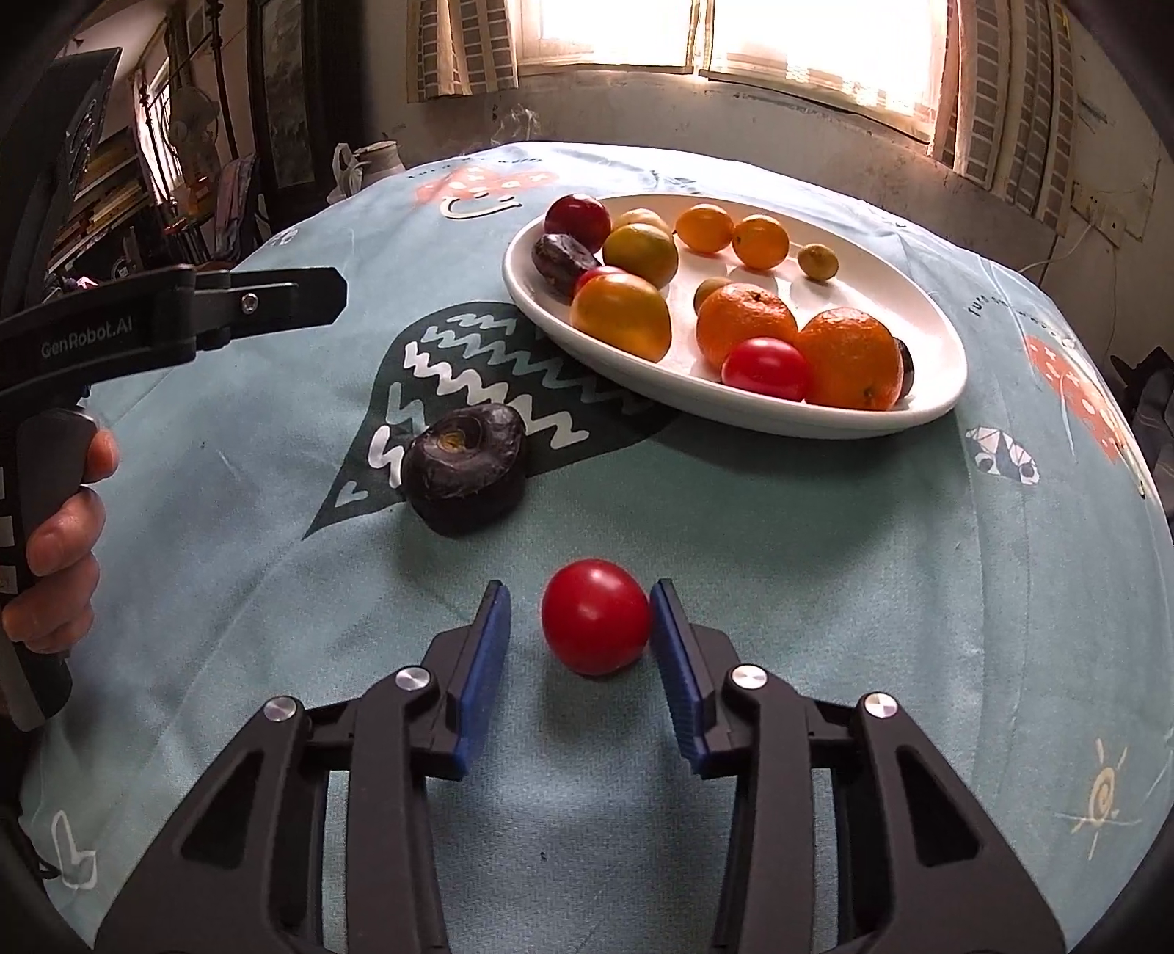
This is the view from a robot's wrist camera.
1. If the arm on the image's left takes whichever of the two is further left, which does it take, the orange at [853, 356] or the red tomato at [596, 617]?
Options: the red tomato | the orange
the red tomato
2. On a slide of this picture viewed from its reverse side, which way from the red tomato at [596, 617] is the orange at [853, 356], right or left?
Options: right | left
left
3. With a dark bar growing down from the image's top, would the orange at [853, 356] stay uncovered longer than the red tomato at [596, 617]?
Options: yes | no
no
